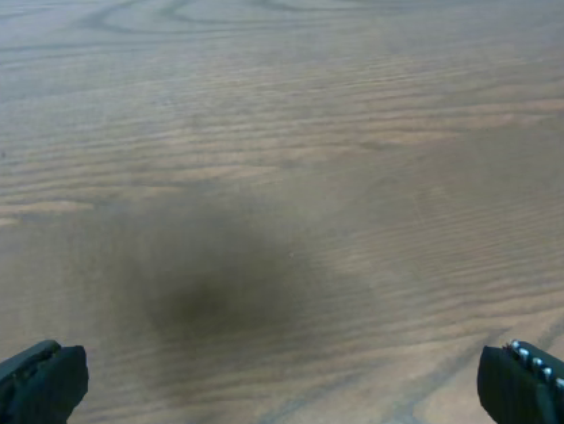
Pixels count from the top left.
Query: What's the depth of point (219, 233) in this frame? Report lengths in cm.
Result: Estimated at 35.8 cm.
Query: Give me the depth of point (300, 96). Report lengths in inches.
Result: It's about 17.4 in away.
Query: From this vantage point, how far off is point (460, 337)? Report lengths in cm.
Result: Its depth is about 31.9 cm.
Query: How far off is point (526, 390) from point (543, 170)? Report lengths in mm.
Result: Just about 388 mm.
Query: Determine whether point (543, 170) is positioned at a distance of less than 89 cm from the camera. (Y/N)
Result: Y
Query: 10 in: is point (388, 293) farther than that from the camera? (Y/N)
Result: Y
